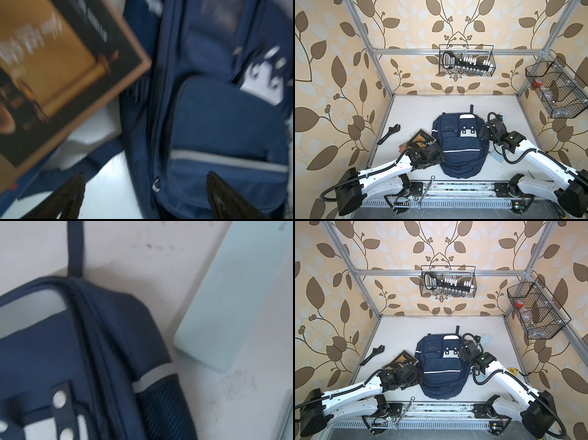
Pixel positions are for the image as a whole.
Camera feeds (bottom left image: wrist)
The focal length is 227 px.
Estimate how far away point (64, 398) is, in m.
0.206
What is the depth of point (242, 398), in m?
0.227
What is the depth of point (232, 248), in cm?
25.7
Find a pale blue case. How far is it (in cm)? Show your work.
Pixel: (240, 283)
Opposite edges: (211, 262), (269, 290)
Size in pixels = sqrt((269 - 211)^2 + (290 - 262)^2) = 64 px
Real size: about 6.7 cm
Distance = focal length * real size / size in pixels = 227 * 6.7 / 64 = 23.8 cm
